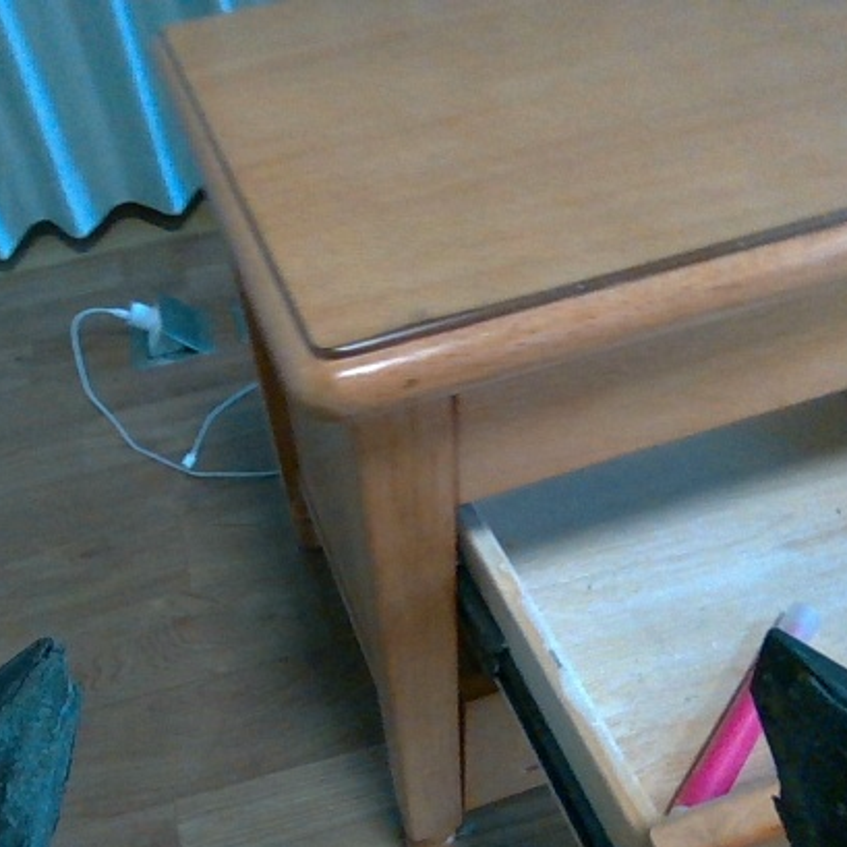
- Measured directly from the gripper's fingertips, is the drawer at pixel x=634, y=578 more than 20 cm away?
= yep
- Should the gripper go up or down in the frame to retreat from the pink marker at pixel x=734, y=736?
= up
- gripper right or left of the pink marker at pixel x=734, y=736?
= left
